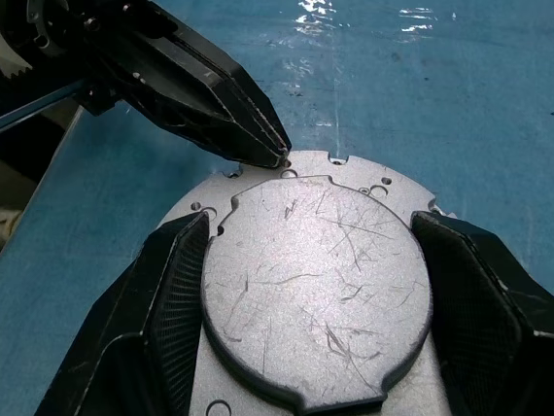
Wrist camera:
Query: Does the round smooth grey metal lid at <315, 284> fit in 100 mm of space side to side? Format: JSON
Result: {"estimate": true}
